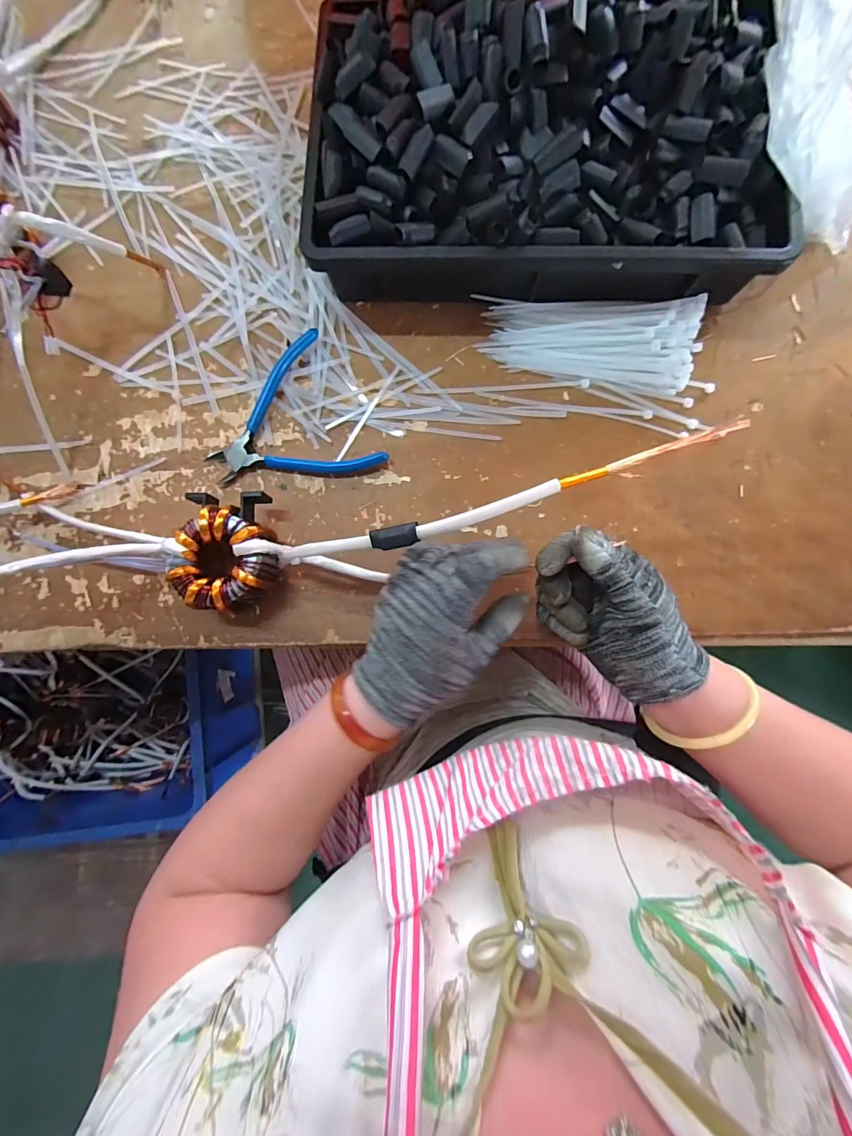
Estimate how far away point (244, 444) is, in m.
0.357
